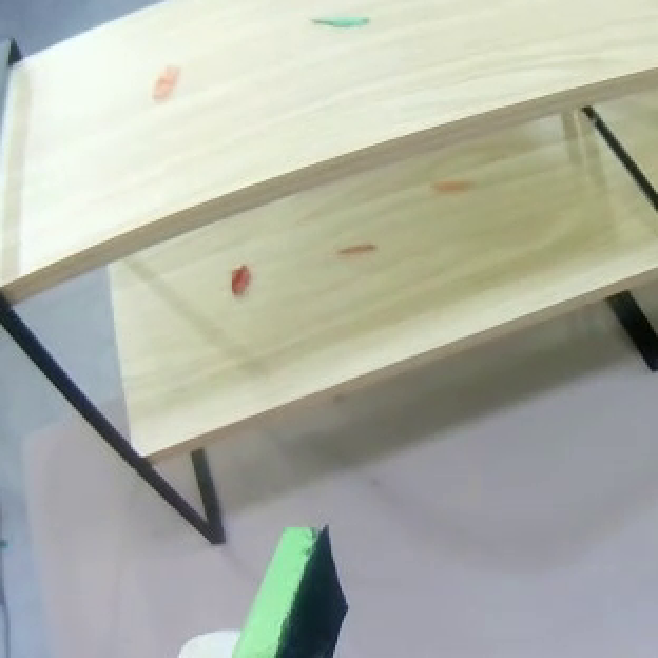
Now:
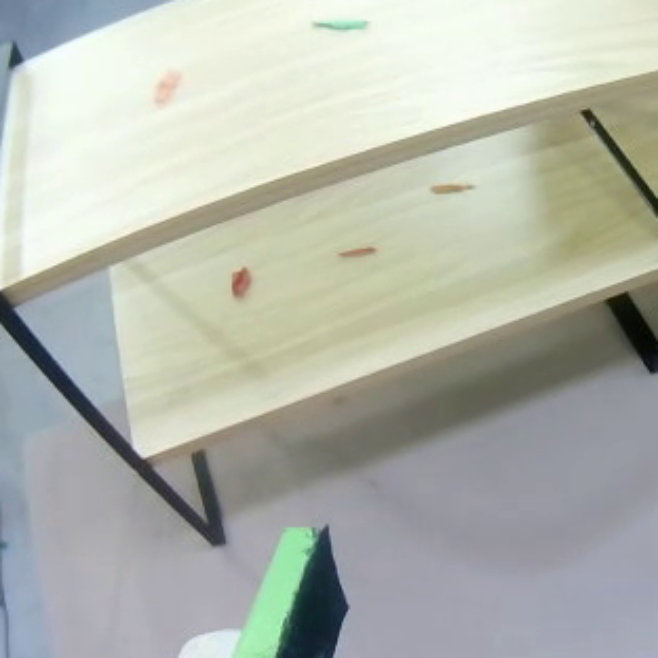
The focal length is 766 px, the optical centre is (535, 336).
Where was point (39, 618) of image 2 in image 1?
[39, 617]
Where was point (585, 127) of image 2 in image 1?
[586, 124]
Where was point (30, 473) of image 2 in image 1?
[29, 472]
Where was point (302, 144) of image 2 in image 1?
[301, 141]
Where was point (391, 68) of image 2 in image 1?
[391, 65]
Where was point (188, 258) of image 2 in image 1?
[188, 256]
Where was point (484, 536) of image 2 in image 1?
[484, 535]
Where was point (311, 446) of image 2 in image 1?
[311, 444]
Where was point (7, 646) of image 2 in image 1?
[7, 644]
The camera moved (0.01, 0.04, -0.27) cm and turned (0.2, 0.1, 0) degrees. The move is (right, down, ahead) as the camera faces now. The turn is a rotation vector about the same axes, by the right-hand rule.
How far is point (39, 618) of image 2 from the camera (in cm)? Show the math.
In image 1: (39, 617)
Lens distortion: too large to triangulate
Depth ~ 118.1 cm
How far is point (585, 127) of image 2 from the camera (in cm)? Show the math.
In image 1: (586, 124)
Lens distortion: small
Without the rotation = (586, 124) rotated by (-0.2, -0.1, 0) degrees = (585, 127)
Disparity in x = 585 - 585 = 0 px, too small to triangulate
Depth ~ 61.5 cm
